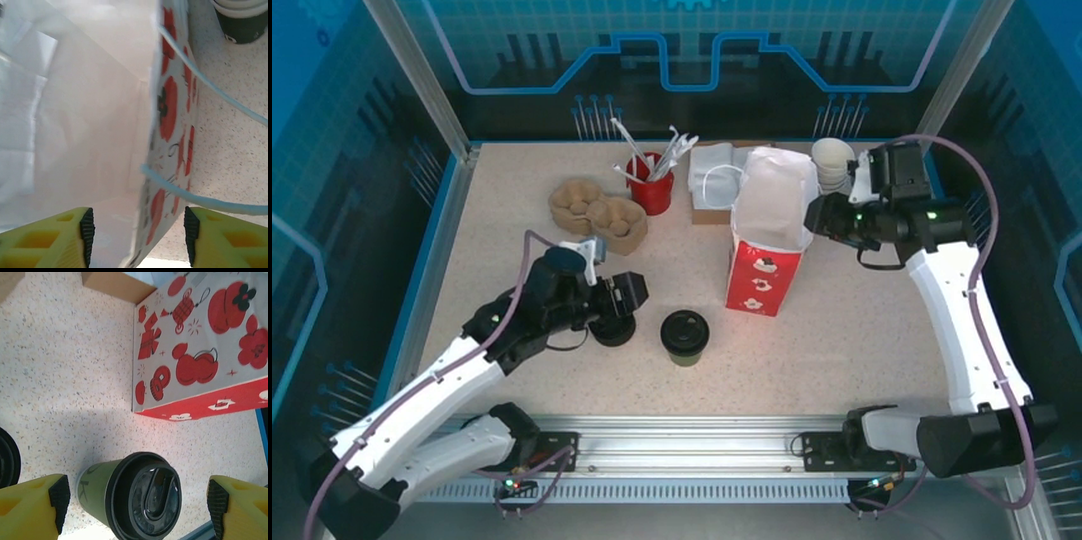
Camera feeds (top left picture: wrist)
### If I'm looking through this camera, how far away is pixel (228, 106), in millimetres?
340 mm

### Guess how far pixel (232, 70) is from the lens. Use millimetres.
344 mm

### How far does pixel (232, 70) sit from pixel (266, 236), in millimetres?
331 mm

### Looking at this photo, what's the depth of pixel (266, 236), in millimetres?
64 mm

### Answer this for the image: pixel (53, 181) closer to the camera than pixel (253, 150)? Yes or no?
yes

### i need the depth for pixel (36, 96)
Use millimetres.
210 mm

